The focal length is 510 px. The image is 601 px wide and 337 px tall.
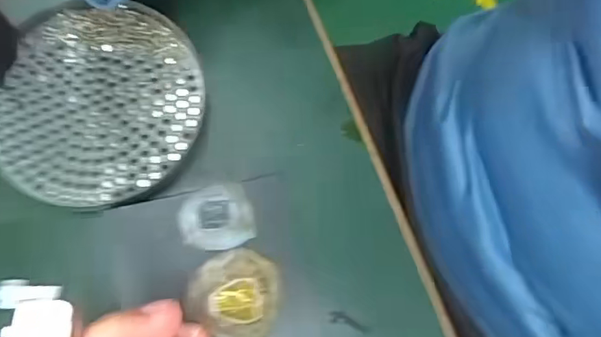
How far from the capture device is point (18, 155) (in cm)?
25.1

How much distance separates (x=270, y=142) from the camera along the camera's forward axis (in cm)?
29.4

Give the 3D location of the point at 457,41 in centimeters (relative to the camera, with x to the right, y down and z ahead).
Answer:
(12.9, -10.6, 42.6)

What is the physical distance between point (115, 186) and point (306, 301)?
0.113 meters

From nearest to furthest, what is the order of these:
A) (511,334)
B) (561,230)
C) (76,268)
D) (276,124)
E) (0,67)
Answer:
(0,67), (76,268), (276,124), (561,230), (511,334)

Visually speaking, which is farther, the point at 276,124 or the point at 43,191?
the point at 276,124

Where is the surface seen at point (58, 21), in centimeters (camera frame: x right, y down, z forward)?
(-13.5, -8.2, 26.6)

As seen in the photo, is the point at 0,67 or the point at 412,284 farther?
the point at 412,284

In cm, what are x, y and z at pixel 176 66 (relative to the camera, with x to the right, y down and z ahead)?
(-6.9, -5.7, 27.3)

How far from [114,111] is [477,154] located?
253 millimetres

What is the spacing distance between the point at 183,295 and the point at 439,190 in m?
0.231

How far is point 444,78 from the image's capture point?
419mm

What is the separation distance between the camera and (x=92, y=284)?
0.789 feet

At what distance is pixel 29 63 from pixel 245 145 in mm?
127

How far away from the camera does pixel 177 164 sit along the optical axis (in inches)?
10.29

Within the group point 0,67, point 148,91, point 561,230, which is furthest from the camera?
point 561,230

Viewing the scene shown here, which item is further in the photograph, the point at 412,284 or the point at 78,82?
the point at 412,284

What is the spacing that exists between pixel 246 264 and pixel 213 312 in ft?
0.082

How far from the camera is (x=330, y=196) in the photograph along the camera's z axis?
302 mm

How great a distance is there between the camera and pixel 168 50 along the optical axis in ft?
0.895

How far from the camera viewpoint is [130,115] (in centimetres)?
26.4

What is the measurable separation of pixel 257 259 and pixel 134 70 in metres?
0.123

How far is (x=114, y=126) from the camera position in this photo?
10.29 inches
